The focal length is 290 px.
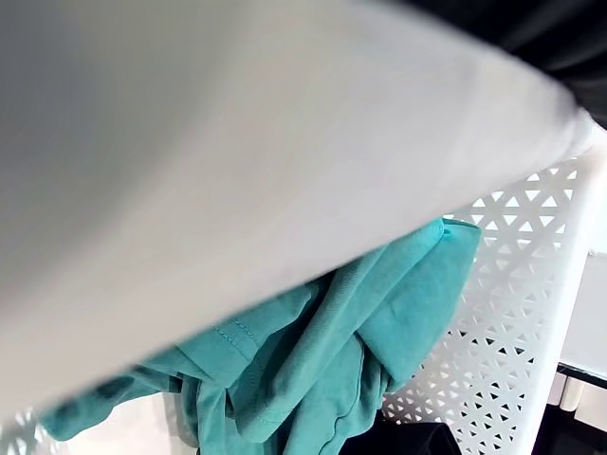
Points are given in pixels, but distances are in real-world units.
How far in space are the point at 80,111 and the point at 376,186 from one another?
41mm

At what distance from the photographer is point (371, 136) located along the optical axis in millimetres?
44

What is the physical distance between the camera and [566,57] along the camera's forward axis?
0.06 metres

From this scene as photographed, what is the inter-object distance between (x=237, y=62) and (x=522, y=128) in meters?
0.07

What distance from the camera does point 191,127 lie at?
0.03m

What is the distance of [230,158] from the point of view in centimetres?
3.8

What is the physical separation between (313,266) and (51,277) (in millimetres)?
38

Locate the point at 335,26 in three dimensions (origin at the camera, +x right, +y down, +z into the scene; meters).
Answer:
(0.003, -0.026, 0.035)

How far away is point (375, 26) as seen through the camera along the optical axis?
3.7cm

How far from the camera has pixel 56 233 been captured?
0.105 ft

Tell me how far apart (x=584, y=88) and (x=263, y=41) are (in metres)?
0.09

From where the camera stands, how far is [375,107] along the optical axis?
41 mm

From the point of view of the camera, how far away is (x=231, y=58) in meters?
0.03

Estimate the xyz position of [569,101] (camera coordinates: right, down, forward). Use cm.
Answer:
(7.2, -3.8, 7.9)

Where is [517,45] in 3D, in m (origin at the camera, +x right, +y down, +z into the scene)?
(0.042, -0.040, 0.059)

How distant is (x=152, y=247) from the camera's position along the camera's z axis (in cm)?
3.7

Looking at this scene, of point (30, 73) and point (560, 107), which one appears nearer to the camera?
point (30, 73)

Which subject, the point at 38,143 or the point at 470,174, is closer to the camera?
the point at 38,143

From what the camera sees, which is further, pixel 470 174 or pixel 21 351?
pixel 470 174
